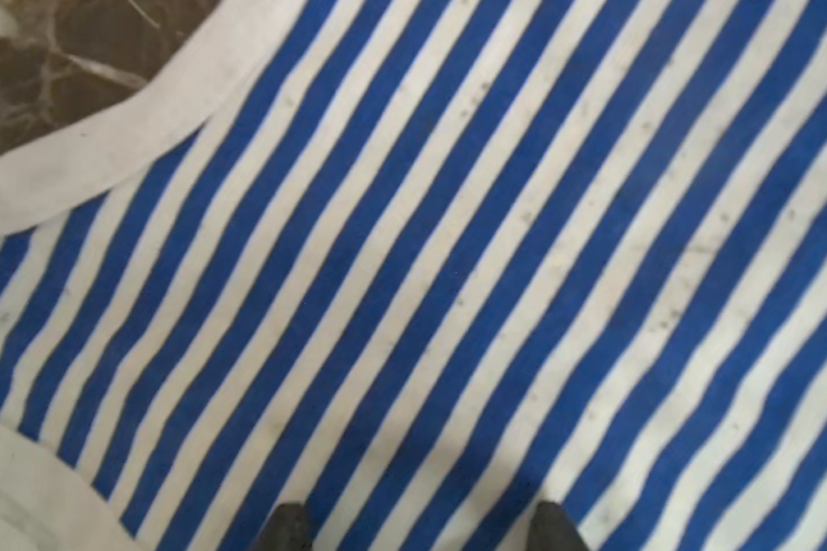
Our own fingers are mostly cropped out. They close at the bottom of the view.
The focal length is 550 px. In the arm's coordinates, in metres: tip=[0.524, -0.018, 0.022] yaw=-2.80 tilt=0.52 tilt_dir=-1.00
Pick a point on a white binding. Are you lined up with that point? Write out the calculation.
White binding: at (182, 94)
Spot straight below the gripper: (421, 514)
Gap right in the picture ≈ -0.045 m
Gap up in the picture ≈ 0.073 m
Picture right, in the arm's axes = (cos(yaw), sin(yaw)) = (cos(-2.80), sin(-2.80)) = (-0.942, -0.335)
Picture up, in the arm's axes = (-sin(yaw), cos(yaw)) = (0.335, -0.942)
Move = gap right · picture right + gap up · picture up = -0.045 · (-0.942, -0.335) + 0.073 · (0.335, -0.942) = (0.067, -0.054) m
Goal = tip + move = (0.524, -0.018) + (0.067, -0.054) = (0.591, -0.072) m
Length of the move = √(0.067² + (-0.054)²) = 0.086 m
Lined up (within 0.02 m)? 0.086 ≥ 0.02, so no
